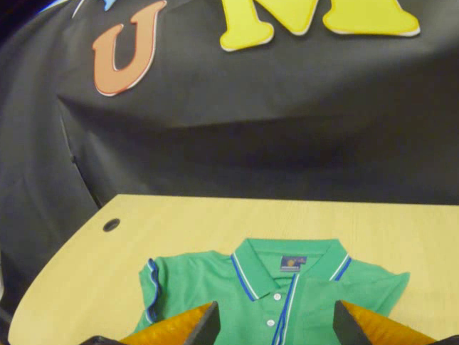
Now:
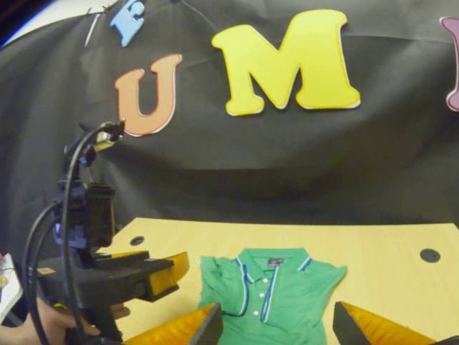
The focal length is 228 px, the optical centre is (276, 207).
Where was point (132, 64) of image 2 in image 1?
[113, 23]
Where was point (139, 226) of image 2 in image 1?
[116, 206]
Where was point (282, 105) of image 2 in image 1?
[301, 30]
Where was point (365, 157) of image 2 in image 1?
[426, 107]
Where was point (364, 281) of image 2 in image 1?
[430, 296]
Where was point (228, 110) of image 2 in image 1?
[223, 45]
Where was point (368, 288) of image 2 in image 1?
[435, 307]
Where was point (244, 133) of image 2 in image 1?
[246, 73]
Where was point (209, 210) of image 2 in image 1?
[205, 183]
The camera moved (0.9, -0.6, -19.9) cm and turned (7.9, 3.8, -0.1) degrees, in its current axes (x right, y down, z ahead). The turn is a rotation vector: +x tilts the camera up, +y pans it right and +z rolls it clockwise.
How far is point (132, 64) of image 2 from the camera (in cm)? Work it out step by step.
In image 1: (113, 23)
Lens distortion: too large to triangulate
Depth ≈ 50.6 cm
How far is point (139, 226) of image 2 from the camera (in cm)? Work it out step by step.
In image 1: (116, 206)
Lens distortion: too large to triangulate
Depth ≈ 70.1 cm
